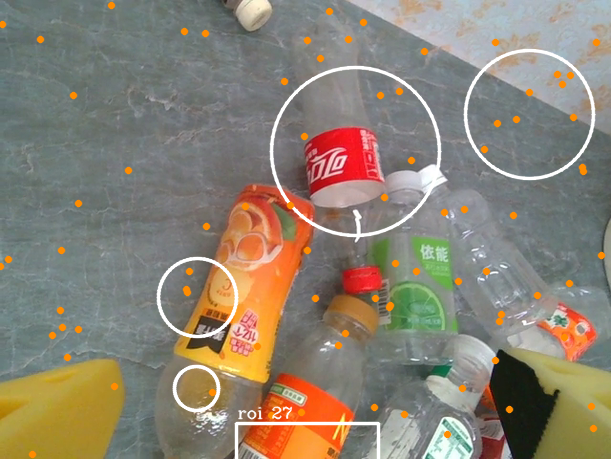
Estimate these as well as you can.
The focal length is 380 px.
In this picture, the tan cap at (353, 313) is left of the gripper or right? right
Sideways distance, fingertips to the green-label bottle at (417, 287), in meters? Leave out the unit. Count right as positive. 0.084
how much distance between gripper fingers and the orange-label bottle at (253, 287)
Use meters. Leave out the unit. 0.143
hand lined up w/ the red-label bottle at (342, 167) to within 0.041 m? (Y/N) Y
